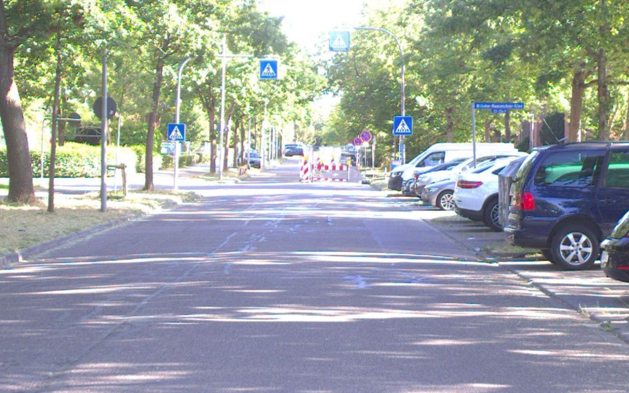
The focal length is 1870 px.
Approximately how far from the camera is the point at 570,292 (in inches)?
838

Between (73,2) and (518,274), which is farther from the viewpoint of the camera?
(73,2)

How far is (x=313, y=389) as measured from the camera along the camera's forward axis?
1218 cm

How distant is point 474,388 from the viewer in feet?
40.8

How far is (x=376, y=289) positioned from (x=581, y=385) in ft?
29.0

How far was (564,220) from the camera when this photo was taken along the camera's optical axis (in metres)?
25.5

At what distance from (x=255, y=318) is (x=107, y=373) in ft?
14.6

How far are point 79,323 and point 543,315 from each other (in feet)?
14.8

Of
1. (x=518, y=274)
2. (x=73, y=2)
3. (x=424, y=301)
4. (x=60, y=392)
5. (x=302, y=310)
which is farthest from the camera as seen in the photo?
(x=73, y=2)

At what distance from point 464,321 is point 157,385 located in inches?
213

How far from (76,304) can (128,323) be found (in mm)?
2295

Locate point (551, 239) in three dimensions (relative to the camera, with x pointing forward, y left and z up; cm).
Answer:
(2558, -324, -58)

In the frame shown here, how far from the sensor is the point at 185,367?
44.3ft

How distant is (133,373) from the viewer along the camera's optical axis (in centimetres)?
1315

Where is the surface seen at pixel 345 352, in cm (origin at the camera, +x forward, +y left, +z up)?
(1449, -24, -119)

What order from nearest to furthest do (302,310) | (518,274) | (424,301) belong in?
1. (302,310)
2. (424,301)
3. (518,274)

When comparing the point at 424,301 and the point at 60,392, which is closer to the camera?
the point at 60,392

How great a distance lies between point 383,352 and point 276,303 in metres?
4.70

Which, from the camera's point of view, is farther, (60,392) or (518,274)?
(518,274)

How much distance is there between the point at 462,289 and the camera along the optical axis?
2152 centimetres

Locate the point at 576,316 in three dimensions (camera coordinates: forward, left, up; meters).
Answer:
(18.05, -2.53, -1.15)

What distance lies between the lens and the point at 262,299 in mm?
19680

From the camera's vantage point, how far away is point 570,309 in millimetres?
19037
